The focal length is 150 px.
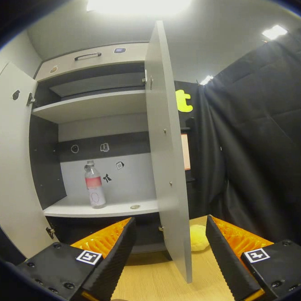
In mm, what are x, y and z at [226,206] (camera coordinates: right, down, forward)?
(600, 511, 959)

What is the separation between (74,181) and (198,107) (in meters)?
1.254

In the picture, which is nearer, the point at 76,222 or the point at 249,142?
the point at 76,222

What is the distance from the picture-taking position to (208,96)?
1.290 m

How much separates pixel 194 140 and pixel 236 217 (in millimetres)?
803

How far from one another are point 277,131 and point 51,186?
1184 millimetres

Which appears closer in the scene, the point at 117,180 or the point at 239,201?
the point at 117,180

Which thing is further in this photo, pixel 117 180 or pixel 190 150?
pixel 190 150

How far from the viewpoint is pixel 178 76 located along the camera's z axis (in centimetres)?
141.6

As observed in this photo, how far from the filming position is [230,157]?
1000 millimetres

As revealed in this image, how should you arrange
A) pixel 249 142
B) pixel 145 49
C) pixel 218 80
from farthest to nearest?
pixel 218 80
pixel 249 142
pixel 145 49

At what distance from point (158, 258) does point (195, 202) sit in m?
0.630

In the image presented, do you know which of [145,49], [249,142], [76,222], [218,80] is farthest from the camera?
[218,80]

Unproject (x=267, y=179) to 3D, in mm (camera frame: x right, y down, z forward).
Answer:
(713, 198, 656)

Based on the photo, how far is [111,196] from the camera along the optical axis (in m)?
0.643

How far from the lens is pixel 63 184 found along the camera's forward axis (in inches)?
23.43

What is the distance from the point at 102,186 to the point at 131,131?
32.8 centimetres

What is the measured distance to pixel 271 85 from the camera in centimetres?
55.8

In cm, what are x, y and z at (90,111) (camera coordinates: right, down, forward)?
(-24.5, -17.9, 53.6)

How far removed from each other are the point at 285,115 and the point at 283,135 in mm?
131

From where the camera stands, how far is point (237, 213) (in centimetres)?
85.0

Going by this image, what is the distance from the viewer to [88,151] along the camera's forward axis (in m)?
0.646

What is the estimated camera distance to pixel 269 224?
0.562 metres
